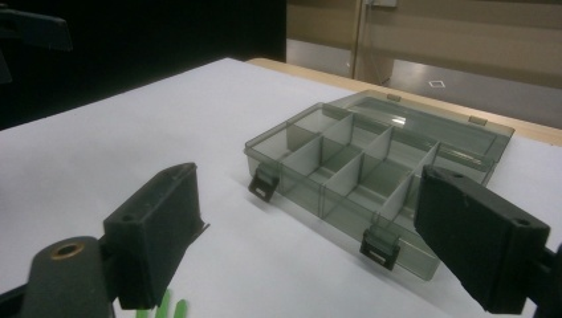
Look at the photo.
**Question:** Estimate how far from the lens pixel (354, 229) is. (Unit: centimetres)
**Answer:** 23.1 centimetres.

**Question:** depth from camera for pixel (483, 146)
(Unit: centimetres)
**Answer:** 32.8 centimetres.

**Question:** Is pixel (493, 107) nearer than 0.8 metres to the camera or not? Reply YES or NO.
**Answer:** NO.

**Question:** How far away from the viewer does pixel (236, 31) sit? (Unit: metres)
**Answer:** 0.866 metres.

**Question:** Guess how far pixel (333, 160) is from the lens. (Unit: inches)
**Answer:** 11.8 inches.

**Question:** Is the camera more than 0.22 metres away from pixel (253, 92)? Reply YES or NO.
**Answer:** YES.

